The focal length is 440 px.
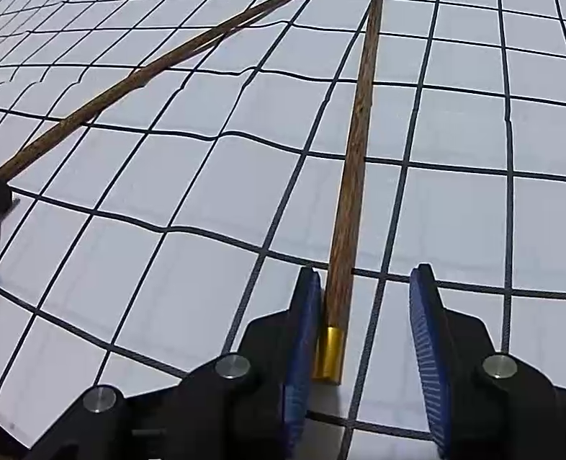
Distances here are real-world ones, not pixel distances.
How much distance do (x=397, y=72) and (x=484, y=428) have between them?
16.9 cm

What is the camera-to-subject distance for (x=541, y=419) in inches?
2.33

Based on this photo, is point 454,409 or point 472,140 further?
point 472,140

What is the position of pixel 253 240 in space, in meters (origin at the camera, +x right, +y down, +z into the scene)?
(-0.010, 0.004, 0.152)

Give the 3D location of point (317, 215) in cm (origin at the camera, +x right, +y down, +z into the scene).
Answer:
(1.2, -0.5, 15.3)

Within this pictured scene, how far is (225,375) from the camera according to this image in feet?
0.26

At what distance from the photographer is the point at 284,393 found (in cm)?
7.6

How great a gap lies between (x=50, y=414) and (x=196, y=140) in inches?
4.89

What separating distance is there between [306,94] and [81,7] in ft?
0.83

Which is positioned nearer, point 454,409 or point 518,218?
point 454,409

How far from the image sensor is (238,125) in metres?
0.19

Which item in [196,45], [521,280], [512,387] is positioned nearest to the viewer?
[512,387]

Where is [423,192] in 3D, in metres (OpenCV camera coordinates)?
(0.049, -0.013, 0.151)

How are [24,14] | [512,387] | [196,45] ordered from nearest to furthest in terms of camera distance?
[512,387] < [196,45] < [24,14]

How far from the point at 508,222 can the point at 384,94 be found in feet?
0.27

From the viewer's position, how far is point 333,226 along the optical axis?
5.88 inches

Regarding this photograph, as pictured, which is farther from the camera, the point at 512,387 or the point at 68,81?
the point at 68,81

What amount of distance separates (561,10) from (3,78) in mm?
387

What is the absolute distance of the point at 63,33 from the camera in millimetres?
290

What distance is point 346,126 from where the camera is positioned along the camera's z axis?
177mm

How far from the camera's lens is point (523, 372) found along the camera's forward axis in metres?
0.07

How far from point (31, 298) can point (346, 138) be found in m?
0.14

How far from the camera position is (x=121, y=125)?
0.20 metres
